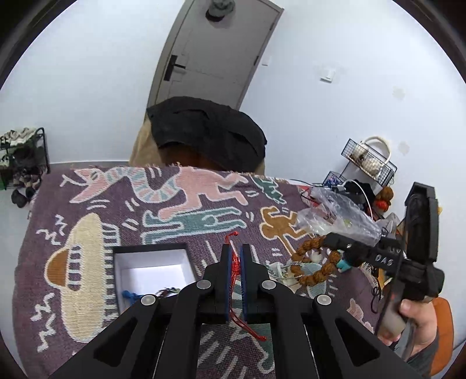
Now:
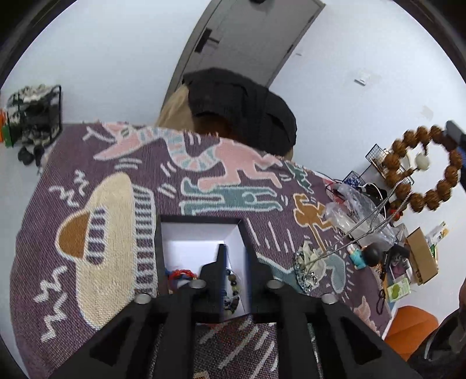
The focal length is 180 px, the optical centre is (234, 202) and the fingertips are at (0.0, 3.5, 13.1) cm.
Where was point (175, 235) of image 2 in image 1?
[133, 263]
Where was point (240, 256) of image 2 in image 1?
[190, 277]
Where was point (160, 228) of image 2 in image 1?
[115, 259]
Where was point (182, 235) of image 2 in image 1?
[139, 262]
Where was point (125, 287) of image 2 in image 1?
[98, 308]
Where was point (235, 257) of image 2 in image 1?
[188, 278]
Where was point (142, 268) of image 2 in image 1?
[110, 292]
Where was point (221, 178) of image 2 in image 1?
[181, 205]
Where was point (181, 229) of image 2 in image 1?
[137, 258]
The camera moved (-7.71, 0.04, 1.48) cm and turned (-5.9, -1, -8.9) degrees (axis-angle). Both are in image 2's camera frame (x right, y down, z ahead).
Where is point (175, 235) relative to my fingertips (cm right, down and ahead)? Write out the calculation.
In image 1: (133, 263)
Lens distortion: too large to triangulate
Depth by eye ≈ 21.2 cm
Right of the camera ≈ -7.3 cm
Down from the camera ≈ 4.0 cm
From the fingertips = (right, down, depth) − fingertips = (-7.3, 4.0, 21.2) − (0.0, 3.5, 13.1) = (-7.3, 0.5, 8.1) cm
Would closing now pinch that exact spot? no
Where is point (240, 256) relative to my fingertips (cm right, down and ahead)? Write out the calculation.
In image 1: (190, 277)
Lens distortion: too large to triangulate
Depth by eye ≈ 22.3 cm
Right of the camera = (x − centre x) × depth / focal length = (240 − 234) × 22.3 / 180 = 0.7 cm
Down from the camera = (y − centre y) × depth / focal length = (256 − 202) × 22.3 / 180 = 6.7 cm
From the fingertips = (right, down, depth) − fingertips = (0.7, 6.7, 22.3) − (0.0, 3.5, 13.1) = (0.7, 3.2, 9.2) cm
Would closing now pinch that exact spot? no
